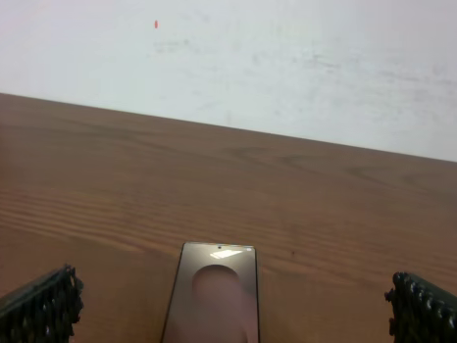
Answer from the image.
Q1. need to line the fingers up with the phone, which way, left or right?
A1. left

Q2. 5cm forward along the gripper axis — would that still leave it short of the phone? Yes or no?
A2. yes

